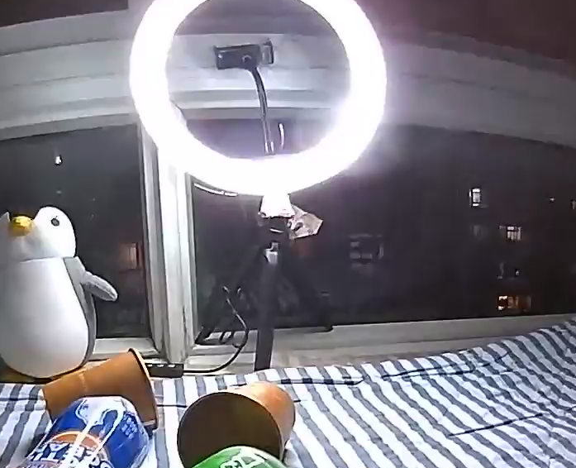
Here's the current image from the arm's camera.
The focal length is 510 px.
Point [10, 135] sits 582 mm from the camera.
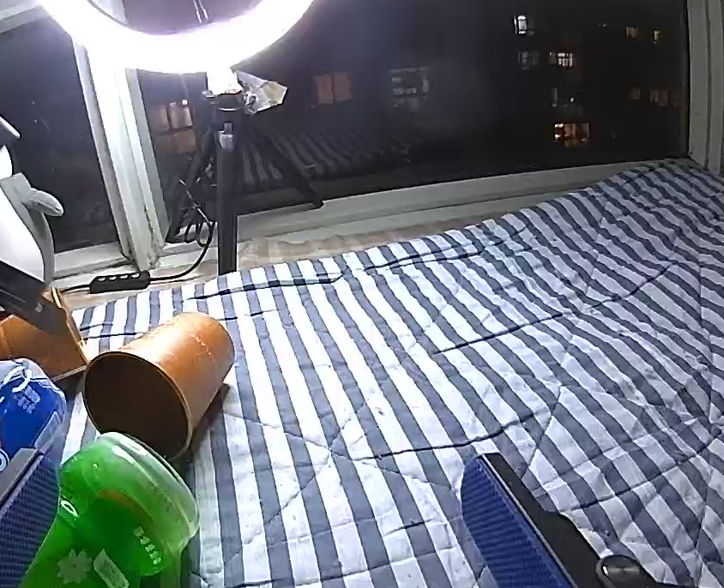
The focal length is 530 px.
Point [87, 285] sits 530 mm from the camera.
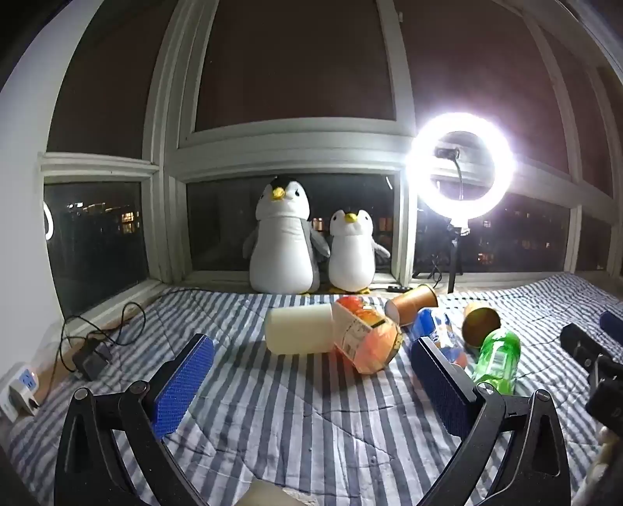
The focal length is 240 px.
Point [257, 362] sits 320 mm from the camera.
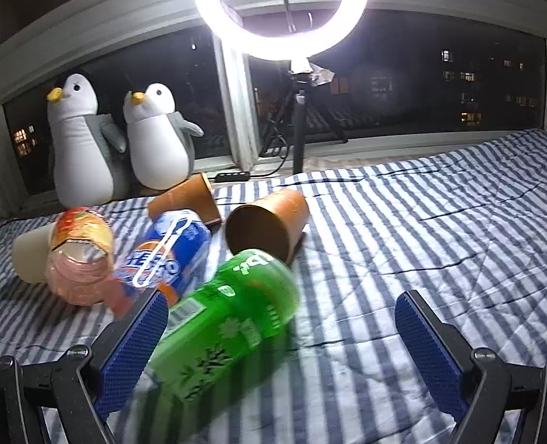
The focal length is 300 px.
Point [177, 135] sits 506 mm from the camera.
